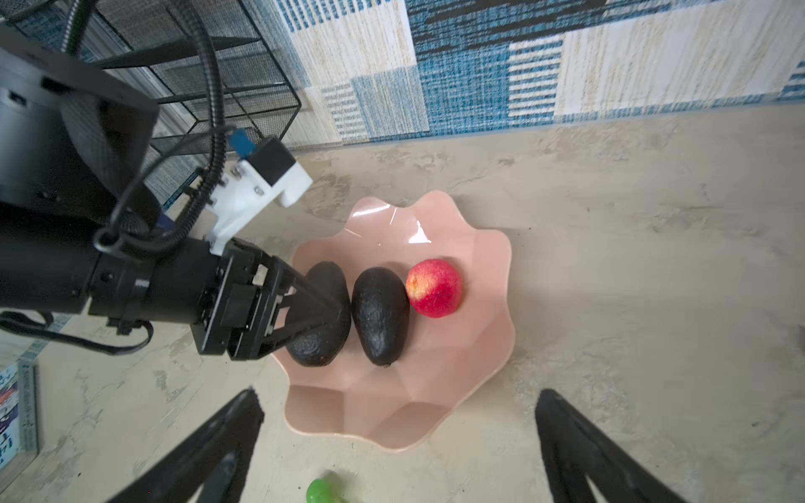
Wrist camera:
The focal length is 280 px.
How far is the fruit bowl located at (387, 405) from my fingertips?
0.171 meters away.

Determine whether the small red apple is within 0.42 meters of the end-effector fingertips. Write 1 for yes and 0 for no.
1

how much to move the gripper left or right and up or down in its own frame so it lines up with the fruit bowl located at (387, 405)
Shift 0.011 meters left and 0.137 meters down.

